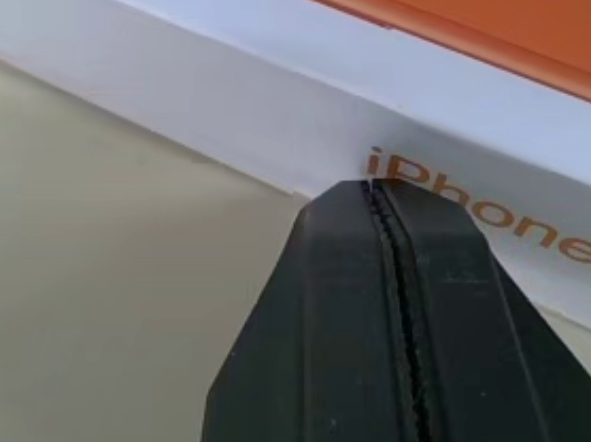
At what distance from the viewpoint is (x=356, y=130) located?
0.092 meters

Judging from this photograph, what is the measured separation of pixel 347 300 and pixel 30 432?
6.3 centimetres

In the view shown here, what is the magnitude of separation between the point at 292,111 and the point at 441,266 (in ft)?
0.100

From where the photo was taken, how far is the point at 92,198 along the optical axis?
12.5 centimetres

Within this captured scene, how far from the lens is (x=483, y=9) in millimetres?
91

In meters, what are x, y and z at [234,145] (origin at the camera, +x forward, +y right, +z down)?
(0.111, -0.008, -0.010)

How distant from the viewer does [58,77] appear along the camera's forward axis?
0.117 m

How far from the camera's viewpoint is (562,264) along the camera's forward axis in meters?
0.099

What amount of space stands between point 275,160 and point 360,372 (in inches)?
2.00

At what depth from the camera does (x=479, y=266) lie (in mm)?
74

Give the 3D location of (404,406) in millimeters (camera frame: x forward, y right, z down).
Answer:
(62, 8, 13)

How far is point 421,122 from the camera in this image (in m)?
0.085

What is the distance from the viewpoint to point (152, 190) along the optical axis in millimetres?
125

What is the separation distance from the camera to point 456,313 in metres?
0.068

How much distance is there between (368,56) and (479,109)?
0.50 inches

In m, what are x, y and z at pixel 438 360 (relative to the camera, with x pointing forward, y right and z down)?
(0.064, 0.011, 0.010)

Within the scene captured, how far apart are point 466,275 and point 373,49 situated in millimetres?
28
